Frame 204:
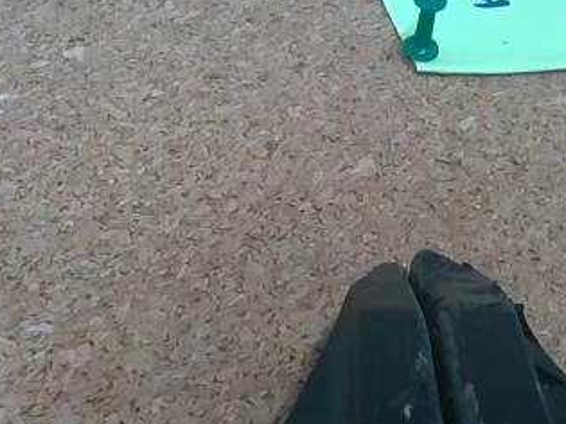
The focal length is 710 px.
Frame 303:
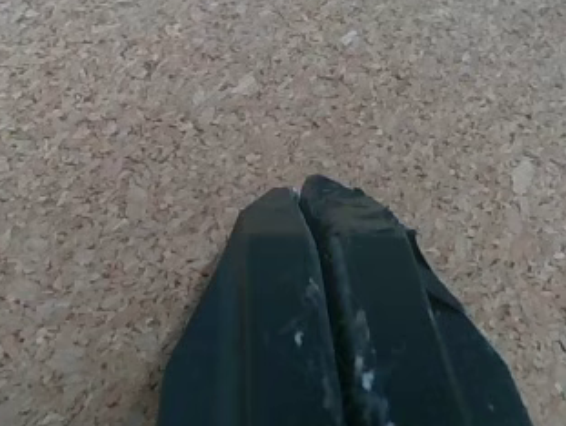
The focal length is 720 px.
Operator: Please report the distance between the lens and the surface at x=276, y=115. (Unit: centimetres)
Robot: Close to 12.1 cm.
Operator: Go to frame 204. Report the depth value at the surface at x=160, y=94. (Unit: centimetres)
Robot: The depth is 13.5 cm.
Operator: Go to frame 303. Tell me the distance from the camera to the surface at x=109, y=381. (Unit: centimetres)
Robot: Somewhere near 9.0 cm.
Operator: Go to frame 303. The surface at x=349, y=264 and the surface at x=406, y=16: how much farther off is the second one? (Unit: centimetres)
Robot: Something like 6.8 cm.
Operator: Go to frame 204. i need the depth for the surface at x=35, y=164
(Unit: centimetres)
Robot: About 12.1 cm from the camera.
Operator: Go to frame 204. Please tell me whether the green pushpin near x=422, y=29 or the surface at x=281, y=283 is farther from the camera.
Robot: The green pushpin near x=422, y=29 is more distant.
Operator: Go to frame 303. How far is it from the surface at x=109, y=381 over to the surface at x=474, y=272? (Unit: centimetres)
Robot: approx 5.5 cm
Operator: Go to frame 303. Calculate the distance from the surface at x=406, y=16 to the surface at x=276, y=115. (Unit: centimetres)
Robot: I get 4.1 cm.
